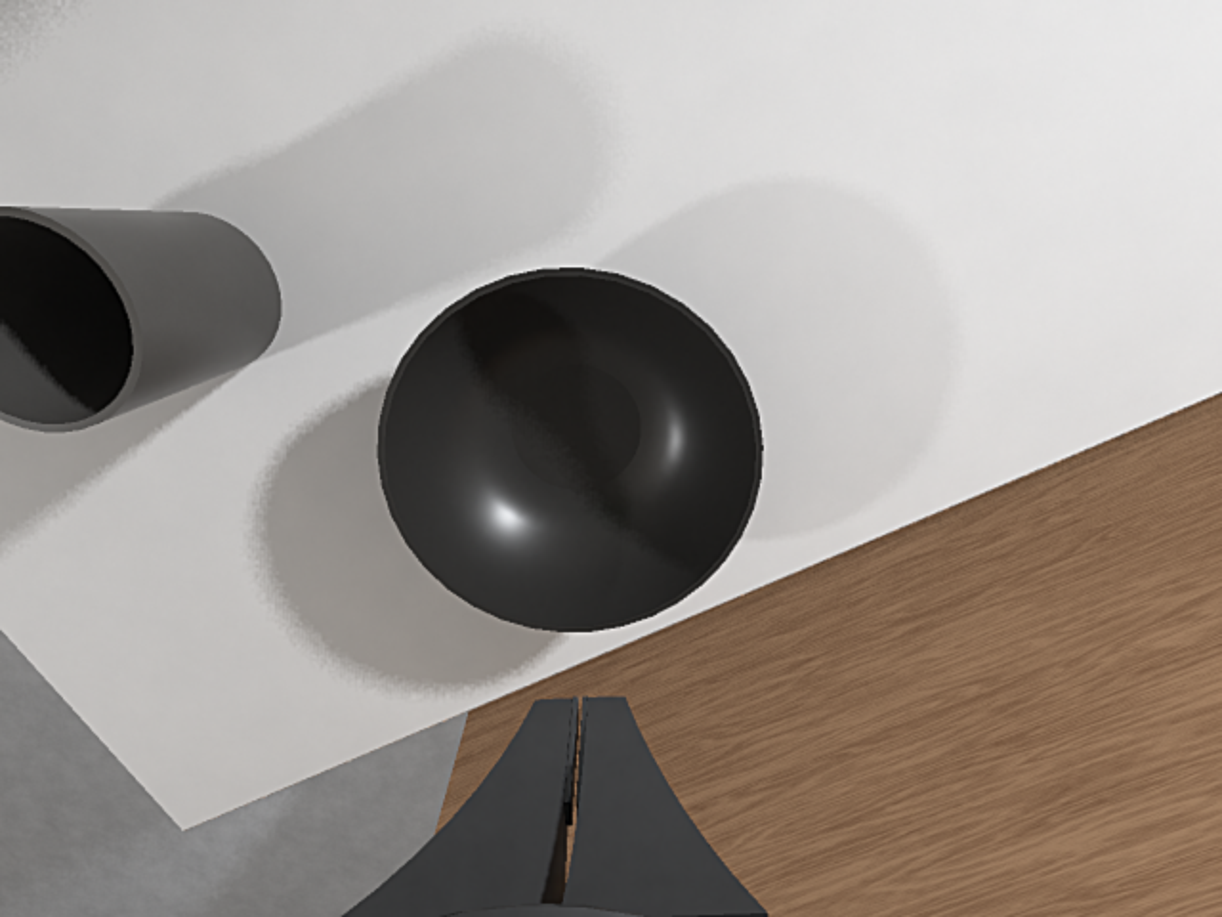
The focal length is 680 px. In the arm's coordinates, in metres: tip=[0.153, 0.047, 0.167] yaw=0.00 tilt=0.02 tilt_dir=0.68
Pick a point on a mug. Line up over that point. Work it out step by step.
Mug: at (81, 323)
Going straight down, the gripper lands at: (596, 395)
Error right in the image ~ -0.217 m
Error up in the image ~ 0.051 m
Image right, in the arm's axes = (cos(yaw), sin(yaw)) = (cos(0.00), sin(0.00)) = (1.000, 0.000)
Image up, in the arm's axes = (-sin(yaw), cos(yaw)) = (0.000, 1.000)
Move = error right * image right + error up * image up = -0.217 * (1.000, 0.000) + 0.051 * (0.000, 1.000) = (-0.217, 0.051) m
Target = tip + move = (0.153, 0.047) + (-0.217, 0.051) = (-0.064, 0.098) m
Length of the move = sqrt((-0.217)**2 + 0.051**2) = 0.223 m
Lined up before the move (within 0.02 m)? 0.223 >= 0.02, so no
